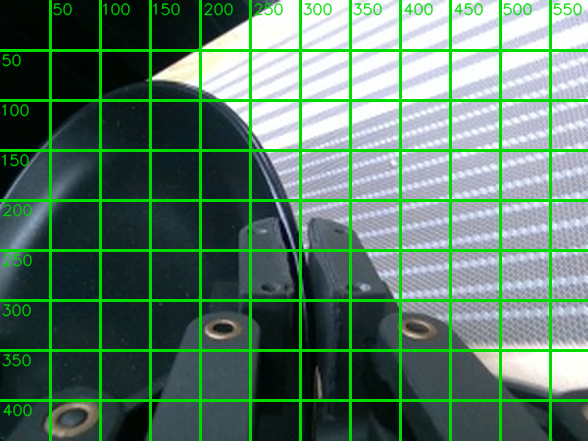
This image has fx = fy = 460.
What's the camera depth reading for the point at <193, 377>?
I'd estimate 5.9 cm.
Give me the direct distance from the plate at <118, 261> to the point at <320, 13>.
Close to 30.9 cm.
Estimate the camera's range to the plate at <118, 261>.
Approximately 18.6 cm.
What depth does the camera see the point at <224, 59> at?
Close to 47.4 cm.
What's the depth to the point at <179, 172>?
Roughly 17.1 cm.
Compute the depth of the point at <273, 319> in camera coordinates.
The point at <273, 319> sits about 7.7 cm away.
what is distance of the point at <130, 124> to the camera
It's roughly 18.3 cm from the lens.
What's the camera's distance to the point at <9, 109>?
Roughly 117.8 cm.
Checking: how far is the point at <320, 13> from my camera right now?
Estimated at 40.2 cm.
